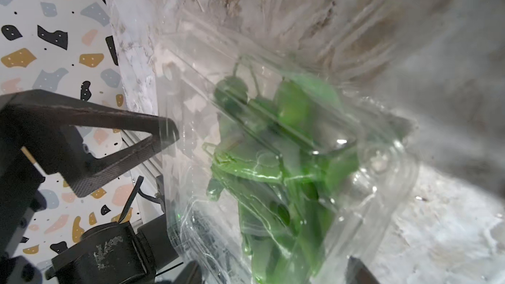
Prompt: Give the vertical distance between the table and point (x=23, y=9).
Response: 95 millimeters.

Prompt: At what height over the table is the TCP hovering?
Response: 76 millimeters.

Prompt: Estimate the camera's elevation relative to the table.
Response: 124 millimeters.

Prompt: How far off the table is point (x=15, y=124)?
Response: 134 millimeters.

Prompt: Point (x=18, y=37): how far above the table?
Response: 112 millimeters.

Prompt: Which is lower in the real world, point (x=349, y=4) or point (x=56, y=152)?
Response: Point (x=349, y=4).

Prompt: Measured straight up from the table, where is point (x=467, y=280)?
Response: 0 millimeters.

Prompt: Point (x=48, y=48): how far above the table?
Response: 79 millimeters.

